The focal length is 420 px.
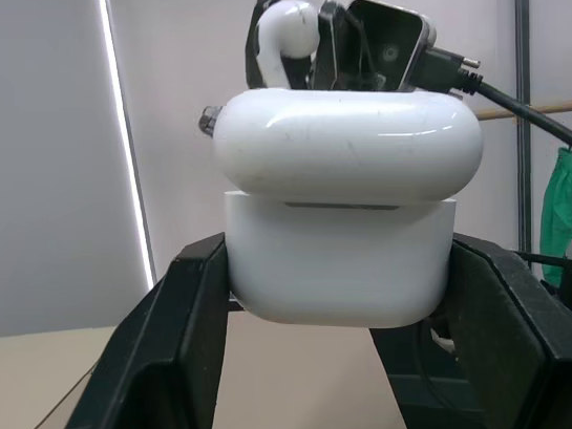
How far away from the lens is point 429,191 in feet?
0.241

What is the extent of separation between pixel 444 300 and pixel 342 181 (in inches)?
1.72

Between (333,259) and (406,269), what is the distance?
1.5 cm

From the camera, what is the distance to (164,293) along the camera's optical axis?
0.071 meters

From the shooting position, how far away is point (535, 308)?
0.063m

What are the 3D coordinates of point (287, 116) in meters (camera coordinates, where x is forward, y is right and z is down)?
(0.071, 0.000, -0.017)

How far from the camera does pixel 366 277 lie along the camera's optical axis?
8.5 cm

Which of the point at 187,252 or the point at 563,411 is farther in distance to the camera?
the point at 187,252

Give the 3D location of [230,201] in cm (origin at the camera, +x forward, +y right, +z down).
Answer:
(8.7, -1.2, -0.3)

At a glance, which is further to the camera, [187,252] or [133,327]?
[187,252]

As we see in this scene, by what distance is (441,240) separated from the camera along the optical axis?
0.084m

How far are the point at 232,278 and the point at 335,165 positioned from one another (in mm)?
37

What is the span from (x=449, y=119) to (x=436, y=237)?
0.024 m

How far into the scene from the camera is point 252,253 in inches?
3.41

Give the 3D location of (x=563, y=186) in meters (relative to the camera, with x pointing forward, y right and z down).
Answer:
(0.879, 0.601, -0.062)

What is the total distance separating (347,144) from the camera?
0.229 ft

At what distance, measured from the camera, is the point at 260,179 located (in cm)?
7.5

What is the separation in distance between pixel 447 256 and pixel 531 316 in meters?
0.027

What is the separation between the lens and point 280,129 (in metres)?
0.071

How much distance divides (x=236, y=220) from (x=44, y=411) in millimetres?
521
